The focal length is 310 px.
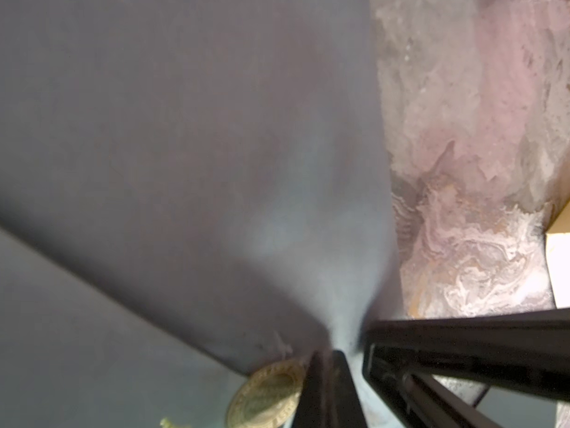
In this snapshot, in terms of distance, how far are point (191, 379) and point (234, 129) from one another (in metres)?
0.057

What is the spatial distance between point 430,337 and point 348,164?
50 millimetres

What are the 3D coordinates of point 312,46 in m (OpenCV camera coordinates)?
(0.006, -0.035, 0.067)

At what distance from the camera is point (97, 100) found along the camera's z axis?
5.6 centimetres

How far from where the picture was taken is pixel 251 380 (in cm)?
9.0

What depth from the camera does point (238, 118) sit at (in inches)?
2.59

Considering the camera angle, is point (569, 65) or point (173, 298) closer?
point (173, 298)

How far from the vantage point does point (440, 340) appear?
8.1cm

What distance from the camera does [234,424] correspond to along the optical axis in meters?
0.093

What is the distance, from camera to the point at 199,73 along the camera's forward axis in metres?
0.060

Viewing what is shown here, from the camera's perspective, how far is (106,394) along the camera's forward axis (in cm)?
7.4

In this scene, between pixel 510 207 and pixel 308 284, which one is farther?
pixel 510 207

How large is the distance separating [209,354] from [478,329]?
2.69 inches

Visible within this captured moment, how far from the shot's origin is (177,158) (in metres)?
0.064

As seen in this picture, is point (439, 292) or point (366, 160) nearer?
point (366, 160)

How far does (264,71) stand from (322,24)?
17 mm

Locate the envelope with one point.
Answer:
(7, 325)

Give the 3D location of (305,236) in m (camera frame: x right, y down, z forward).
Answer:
(0.006, 0.005, 0.082)

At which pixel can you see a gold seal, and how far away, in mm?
[265,400], 94 mm
